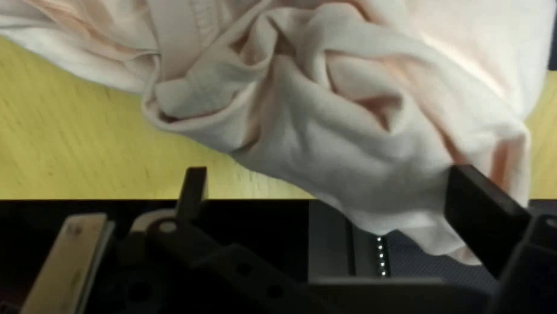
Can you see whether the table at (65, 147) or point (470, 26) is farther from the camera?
The table at (65, 147)
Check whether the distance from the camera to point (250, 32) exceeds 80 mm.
Yes
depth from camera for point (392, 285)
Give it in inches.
3.7 in
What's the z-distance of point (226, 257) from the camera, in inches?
3.7 in
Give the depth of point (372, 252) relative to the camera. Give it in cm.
32.4 cm
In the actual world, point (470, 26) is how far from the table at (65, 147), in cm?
25.1 cm
